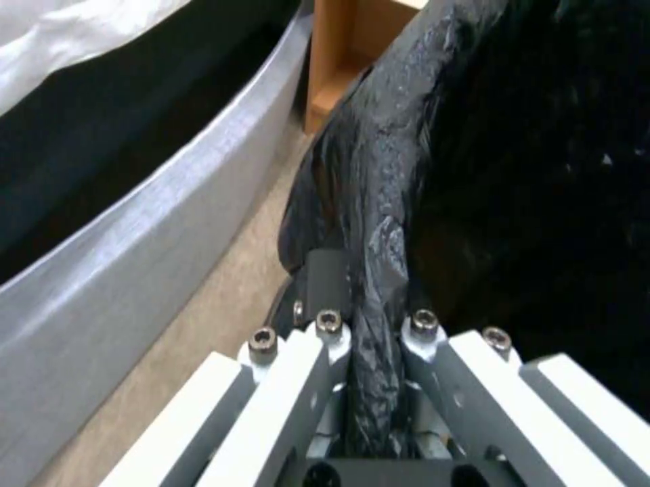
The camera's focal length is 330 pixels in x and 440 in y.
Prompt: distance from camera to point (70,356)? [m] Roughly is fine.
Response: 0.34

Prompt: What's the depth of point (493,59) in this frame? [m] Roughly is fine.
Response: 0.15

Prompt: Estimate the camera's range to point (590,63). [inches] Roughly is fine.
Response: 6

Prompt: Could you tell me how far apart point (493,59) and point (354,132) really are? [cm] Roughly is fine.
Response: 8

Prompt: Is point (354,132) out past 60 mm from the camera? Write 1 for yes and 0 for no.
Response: 1

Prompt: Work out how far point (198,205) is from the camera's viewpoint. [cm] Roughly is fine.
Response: 45

